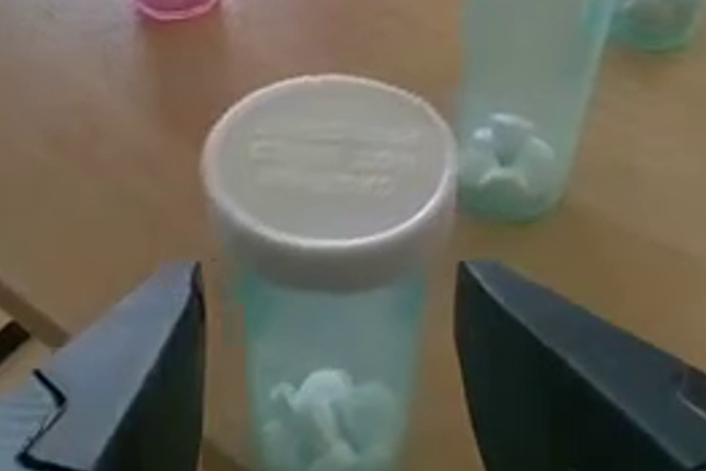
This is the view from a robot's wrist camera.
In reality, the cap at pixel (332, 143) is 27 millimetres wide.
